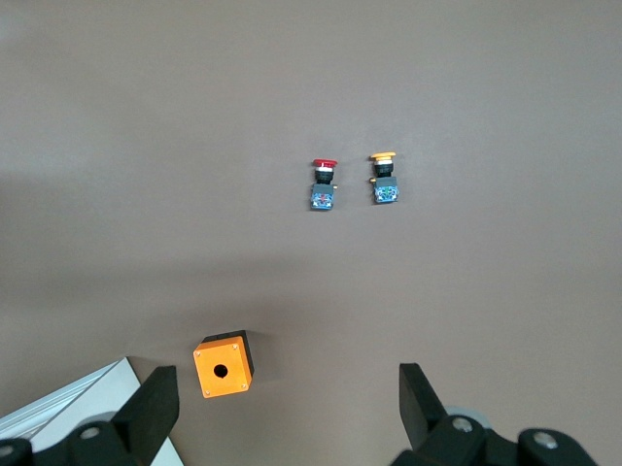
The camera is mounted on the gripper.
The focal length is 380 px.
Report the depth value at the orange box. (Unit: centimeters) -> About 57.2 centimeters.
